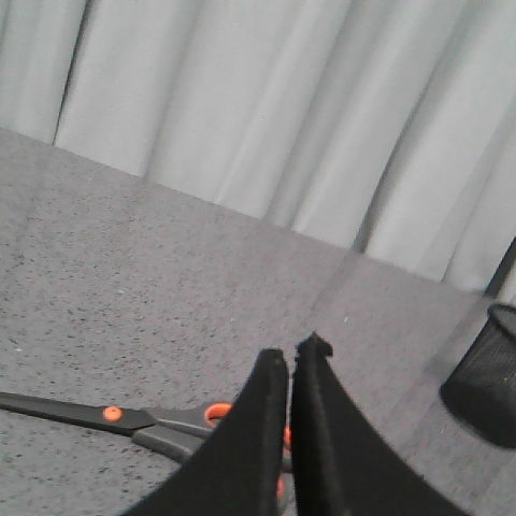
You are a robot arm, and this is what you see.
left or right the scissors at x=174, y=434:
left
the scissors at x=174, y=434 range from camera:
31 cm
the scissors at x=174, y=434 height off gripper centerline, wrist view:
down by 14 cm
